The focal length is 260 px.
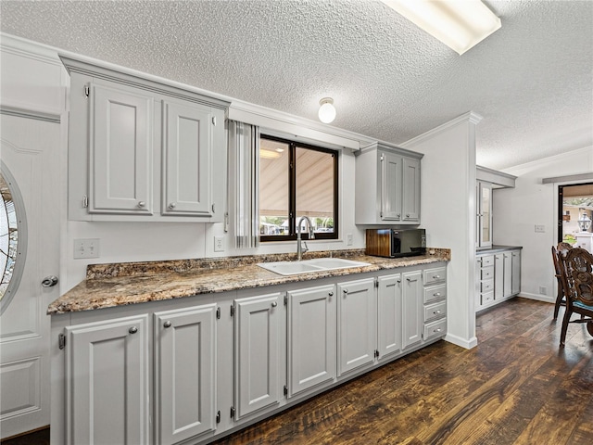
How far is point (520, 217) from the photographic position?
475 cm

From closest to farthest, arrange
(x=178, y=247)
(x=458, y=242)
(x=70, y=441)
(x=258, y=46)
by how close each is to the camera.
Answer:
(x=70, y=441), (x=258, y=46), (x=178, y=247), (x=458, y=242)

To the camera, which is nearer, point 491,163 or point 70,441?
point 70,441

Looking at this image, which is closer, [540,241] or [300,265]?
[300,265]

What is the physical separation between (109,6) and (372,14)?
1.39 metres

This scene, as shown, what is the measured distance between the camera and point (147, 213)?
1576mm

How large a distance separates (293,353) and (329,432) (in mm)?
491

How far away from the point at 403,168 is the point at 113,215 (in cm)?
278

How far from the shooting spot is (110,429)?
1238mm

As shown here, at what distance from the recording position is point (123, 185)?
151 cm

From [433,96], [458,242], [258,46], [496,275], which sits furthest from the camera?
[496,275]

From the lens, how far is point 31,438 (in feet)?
5.03

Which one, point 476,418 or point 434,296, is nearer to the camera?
point 476,418

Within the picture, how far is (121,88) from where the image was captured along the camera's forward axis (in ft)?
4.94

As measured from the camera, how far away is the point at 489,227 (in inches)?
173

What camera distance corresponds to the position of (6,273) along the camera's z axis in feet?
5.01

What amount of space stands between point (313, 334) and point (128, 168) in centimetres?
159

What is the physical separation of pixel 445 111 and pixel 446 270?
5.47 feet

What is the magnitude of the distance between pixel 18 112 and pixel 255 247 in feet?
5.62

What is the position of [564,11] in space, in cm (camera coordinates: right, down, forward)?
(160, -126, 156)

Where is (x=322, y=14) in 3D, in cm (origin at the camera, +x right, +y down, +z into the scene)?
(15, -116, 145)

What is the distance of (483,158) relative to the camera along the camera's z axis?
4.18 m

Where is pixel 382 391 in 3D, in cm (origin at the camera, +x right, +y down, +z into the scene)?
(66, 130, 202)
